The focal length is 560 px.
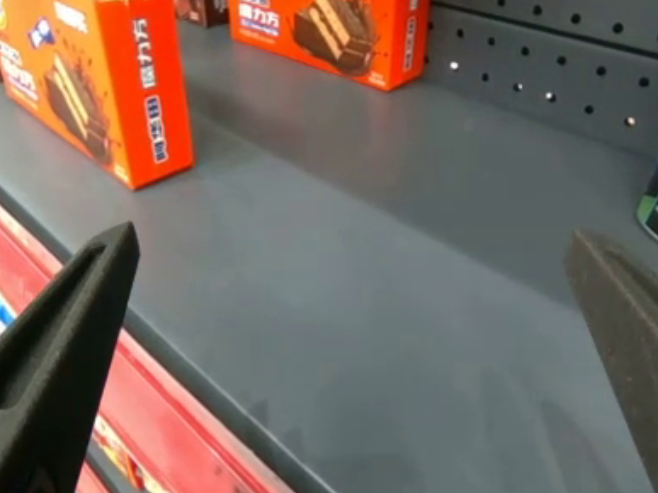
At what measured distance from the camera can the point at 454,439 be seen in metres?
0.173

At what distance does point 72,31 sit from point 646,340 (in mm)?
272

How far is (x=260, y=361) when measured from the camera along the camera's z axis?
0.198 m

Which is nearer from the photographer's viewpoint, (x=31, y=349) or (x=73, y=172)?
(x=31, y=349)

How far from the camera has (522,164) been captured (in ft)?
1.036

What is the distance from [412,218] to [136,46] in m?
0.153

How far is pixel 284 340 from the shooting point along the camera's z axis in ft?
0.676

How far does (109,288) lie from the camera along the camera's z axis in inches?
4.04

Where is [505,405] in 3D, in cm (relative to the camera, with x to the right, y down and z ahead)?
(5.8, 5.3, 18.3)

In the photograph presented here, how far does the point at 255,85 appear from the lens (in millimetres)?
396

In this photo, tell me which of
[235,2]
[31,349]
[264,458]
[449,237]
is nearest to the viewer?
[31,349]

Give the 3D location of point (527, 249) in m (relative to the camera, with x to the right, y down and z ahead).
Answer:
(0.090, 0.001, 0.252)

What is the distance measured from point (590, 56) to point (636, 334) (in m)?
0.278

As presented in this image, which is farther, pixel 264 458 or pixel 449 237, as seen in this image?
pixel 449 237

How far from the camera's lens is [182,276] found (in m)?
0.235

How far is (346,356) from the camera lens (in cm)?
20.0

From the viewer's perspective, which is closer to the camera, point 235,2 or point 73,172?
point 73,172

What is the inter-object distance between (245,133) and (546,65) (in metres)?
0.190

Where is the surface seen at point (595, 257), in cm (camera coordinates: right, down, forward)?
(5.3, 0.2, 11.0)

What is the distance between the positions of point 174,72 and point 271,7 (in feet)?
0.615

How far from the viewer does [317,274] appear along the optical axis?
237 millimetres

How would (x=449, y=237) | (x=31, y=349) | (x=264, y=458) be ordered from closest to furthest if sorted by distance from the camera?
(x=31, y=349) → (x=264, y=458) → (x=449, y=237)

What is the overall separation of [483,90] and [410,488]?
0.299m
